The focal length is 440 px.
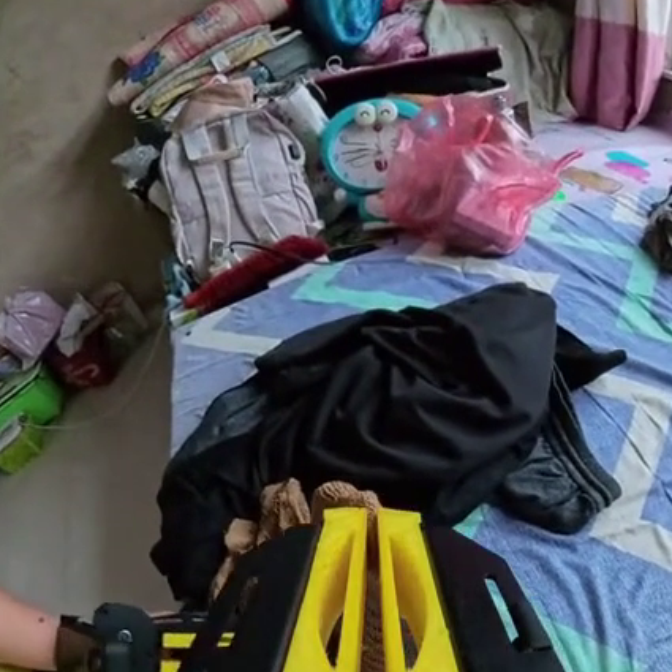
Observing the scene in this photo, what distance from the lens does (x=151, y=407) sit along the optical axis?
1976 mm

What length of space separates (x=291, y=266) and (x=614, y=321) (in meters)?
0.661

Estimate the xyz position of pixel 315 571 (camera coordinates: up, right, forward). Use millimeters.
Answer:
(-48, -5, 84)

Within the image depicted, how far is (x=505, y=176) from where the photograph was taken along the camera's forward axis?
0.850 meters

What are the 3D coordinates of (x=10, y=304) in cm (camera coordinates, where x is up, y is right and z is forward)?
(30.9, -166.3, 204.6)

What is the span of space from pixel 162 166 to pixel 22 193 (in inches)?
53.61

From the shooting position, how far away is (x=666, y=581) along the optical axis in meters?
0.354

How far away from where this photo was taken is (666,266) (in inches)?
29.18

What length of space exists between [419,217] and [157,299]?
72.95 inches

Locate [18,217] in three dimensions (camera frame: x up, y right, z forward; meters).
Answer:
(0.718, -1.519, 1.945)

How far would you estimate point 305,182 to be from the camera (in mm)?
1142

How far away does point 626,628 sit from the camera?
32.8 cm

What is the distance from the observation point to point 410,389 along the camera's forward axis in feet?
1.668

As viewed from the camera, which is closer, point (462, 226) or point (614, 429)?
point (614, 429)

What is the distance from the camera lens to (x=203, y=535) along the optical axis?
510 millimetres

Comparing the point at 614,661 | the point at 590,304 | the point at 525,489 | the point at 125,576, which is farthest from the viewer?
the point at 125,576

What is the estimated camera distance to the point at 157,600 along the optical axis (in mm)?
1229

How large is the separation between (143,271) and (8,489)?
1373 millimetres

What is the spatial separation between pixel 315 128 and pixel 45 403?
1.999 meters

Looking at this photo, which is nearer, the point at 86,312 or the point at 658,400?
the point at 658,400

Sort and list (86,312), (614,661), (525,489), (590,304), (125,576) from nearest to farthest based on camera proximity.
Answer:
(614,661) → (525,489) → (590,304) → (125,576) → (86,312)

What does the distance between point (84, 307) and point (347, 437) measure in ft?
7.131

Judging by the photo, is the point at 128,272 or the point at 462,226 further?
the point at 128,272
